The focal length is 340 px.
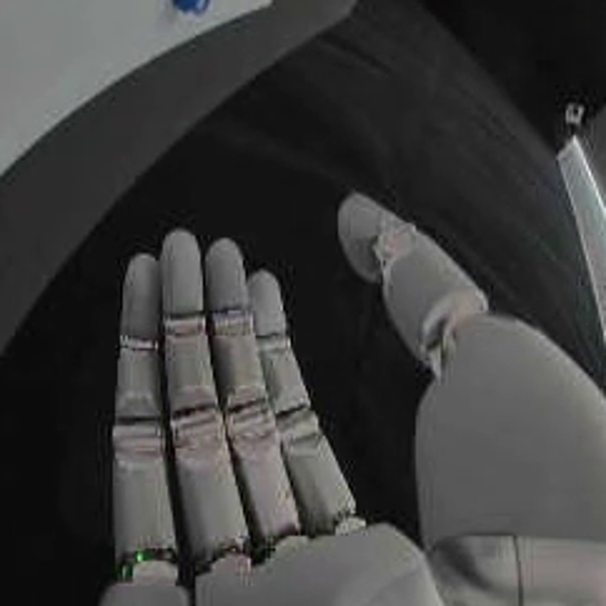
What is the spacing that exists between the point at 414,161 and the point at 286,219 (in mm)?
669

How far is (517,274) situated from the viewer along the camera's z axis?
126.3 cm

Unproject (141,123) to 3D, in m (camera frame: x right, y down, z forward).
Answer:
(-0.141, -0.122, 0.266)

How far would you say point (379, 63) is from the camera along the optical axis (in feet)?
4.806

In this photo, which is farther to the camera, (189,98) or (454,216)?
(454,216)

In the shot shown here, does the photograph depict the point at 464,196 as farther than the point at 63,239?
Yes

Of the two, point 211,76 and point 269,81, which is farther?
point 269,81

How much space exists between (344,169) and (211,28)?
2.553 ft

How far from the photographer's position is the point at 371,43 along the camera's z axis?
1.550 m

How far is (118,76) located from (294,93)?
0.983 metres

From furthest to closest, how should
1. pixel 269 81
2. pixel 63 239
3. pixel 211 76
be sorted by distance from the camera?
pixel 269 81
pixel 211 76
pixel 63 239

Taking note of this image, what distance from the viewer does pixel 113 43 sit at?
17.3 centimetres

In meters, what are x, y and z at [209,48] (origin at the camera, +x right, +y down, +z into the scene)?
(-0.096, -0.195, 0.294)

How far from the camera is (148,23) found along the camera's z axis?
0.192m

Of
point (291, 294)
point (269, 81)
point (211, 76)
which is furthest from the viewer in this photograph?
point (269, 81)

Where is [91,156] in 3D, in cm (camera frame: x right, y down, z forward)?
(-15.9, -8.7, 22.3)

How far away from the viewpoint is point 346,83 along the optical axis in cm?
125.5

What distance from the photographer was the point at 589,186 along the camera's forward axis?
2.184 metres

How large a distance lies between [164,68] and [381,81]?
1411 millimetres

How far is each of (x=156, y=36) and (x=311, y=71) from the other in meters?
1.128

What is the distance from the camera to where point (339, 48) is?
53.91 inches

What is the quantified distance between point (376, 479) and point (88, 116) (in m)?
0.647

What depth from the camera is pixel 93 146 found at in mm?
220
